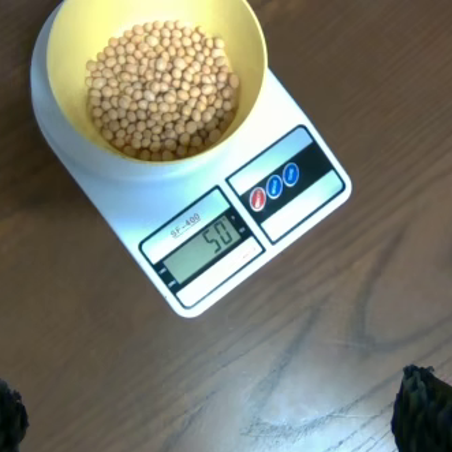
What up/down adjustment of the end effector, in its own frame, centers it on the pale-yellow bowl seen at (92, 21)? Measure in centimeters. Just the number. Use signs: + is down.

-7.7

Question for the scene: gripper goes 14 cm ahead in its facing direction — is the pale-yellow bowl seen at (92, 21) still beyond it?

Yep.

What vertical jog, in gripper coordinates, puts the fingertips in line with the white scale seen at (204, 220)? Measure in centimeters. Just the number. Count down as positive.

4.2

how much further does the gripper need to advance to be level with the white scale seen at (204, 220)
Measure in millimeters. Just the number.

203

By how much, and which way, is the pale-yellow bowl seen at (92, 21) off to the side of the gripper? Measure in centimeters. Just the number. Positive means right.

-6.9

